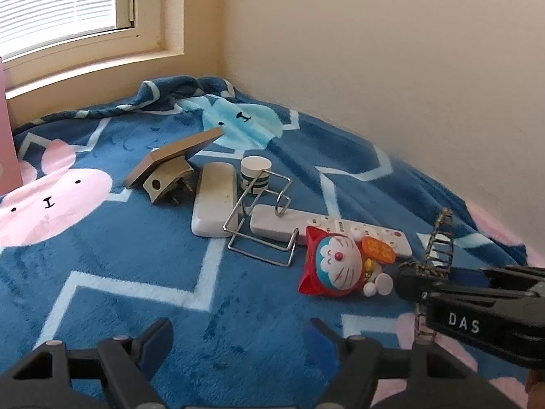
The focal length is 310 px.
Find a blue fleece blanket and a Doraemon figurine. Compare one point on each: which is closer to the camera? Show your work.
Blue fleece blanket: at (79, 265), depth ≈ 22.7 cm
Doraemon figurine: at (339, 267), depth ≈ 19.6 cm
Comparison: 19.6 < 22.7
Closer to the camera: Doraemon figurine
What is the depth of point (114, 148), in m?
0.379
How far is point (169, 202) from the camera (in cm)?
29.3
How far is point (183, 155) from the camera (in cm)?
29.3
